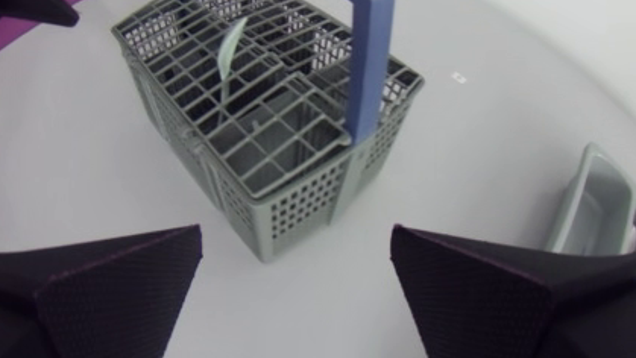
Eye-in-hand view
[request] Would you say the spot at pixel <401, 147> or the spot at pixel <175, 219> is farther from the camera?
[reply] The spot at pixel <401, 147>
[request] Would you say the spot at pixel <22, 49> or the spot at pixel <49, 219> is farther from the camera?
[reply] The spot at pixel <22, 49>
[request] Would you say the spot at pixel <340, 81> or the spot at pixel <52, 79> is farther from the camera?
[reply] The spot at pixel <52, 79>
[request] Estimate how far from the lens the spot at pixel <416, 67> is. Give it in inches.
[reply] 16.3 inches
